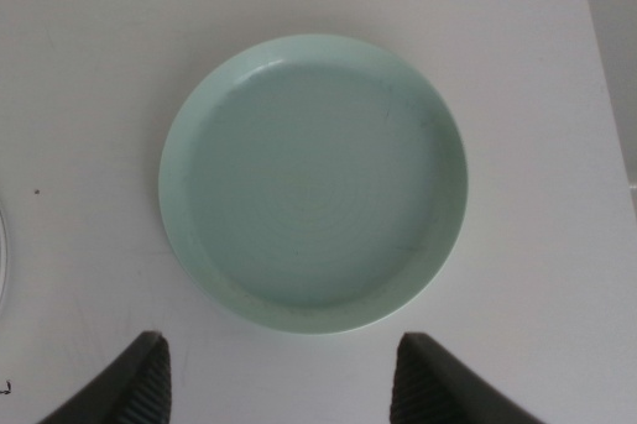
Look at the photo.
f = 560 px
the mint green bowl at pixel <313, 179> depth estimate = 35.2 centimetres
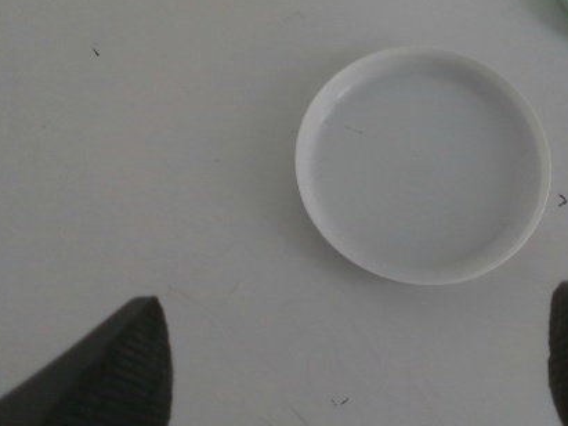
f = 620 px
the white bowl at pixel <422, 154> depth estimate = 48.8 centimetres
